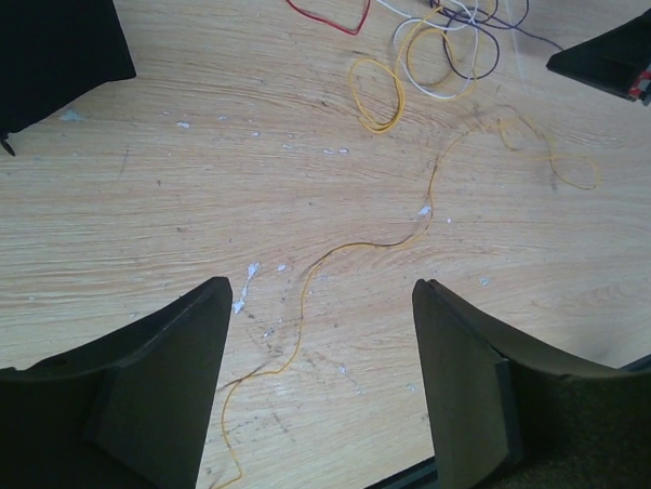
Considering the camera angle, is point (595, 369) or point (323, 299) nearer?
point (595, 369)

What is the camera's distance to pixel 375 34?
14.52 inches

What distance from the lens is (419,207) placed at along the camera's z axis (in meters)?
0.405

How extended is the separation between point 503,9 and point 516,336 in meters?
0.486

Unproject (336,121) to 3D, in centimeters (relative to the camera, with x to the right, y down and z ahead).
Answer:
(0.9, -10.2, 35.1)

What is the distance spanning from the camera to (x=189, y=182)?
0.289 meters

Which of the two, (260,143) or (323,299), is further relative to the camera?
(323,299)

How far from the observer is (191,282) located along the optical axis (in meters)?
0.293

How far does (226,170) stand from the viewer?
30.3 centimetres

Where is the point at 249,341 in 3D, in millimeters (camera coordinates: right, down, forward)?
(-58, 73, 317)

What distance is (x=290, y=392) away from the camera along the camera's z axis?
338mm

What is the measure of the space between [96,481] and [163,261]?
22.7 cm

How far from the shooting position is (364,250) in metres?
0.373

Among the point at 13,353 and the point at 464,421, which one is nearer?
the point at 464,421

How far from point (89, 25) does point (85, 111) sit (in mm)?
50

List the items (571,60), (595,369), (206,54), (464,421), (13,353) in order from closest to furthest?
1. (595,369)
2. (464,421)
3. (13,353)
4. (206,54)
5. (571,60)

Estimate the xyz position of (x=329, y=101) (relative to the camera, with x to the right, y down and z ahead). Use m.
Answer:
(0.003, -0.118, 0.346)

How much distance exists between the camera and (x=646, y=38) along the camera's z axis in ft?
1.207

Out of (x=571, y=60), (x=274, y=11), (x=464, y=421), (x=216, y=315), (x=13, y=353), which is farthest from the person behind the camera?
(x=571, y=60)

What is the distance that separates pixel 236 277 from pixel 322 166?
0.375 feet

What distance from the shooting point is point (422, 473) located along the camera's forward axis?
0.423 metres

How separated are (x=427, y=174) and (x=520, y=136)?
0.157 m
